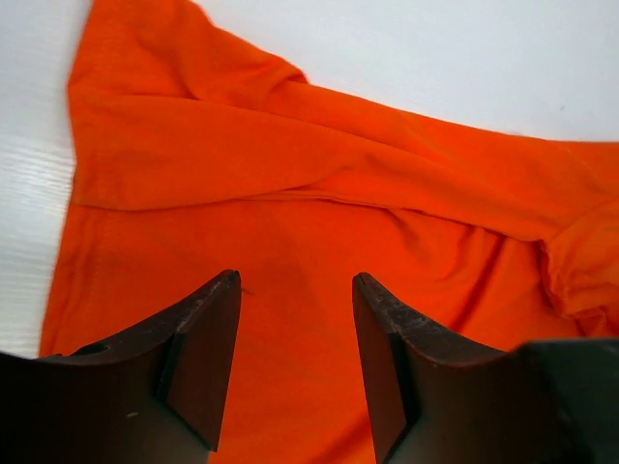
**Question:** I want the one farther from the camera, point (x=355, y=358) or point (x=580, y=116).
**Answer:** point (x=580, y=116)

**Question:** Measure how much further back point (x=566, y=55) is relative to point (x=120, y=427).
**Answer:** 0.302 metres

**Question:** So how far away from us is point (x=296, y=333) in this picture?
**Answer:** 0.262 metres

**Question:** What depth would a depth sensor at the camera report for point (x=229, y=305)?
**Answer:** 0.133 metres

